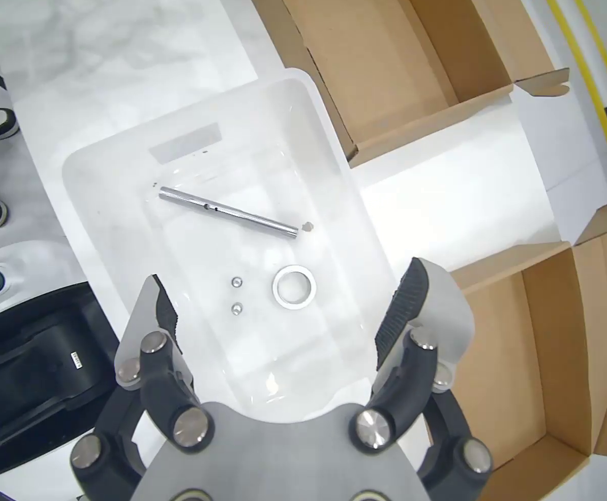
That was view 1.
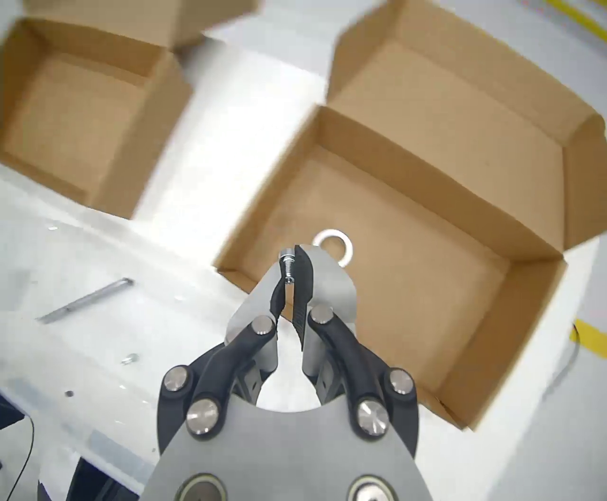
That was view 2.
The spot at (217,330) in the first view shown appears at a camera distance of 26.8 centimetres.
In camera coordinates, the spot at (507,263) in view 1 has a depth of 28.6 centimetres.
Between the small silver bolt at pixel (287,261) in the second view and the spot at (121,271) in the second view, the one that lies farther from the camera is the spot at (121,271) in the second view.
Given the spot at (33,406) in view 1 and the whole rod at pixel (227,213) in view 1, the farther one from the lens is the spot at (33,406) in view 1.
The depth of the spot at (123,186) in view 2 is 27.9 centimetres.
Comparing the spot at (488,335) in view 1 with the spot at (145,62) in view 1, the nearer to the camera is the spot at (145,62) in view 1.
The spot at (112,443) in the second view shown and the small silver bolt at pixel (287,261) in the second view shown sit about 39.5 centimetres from each other.
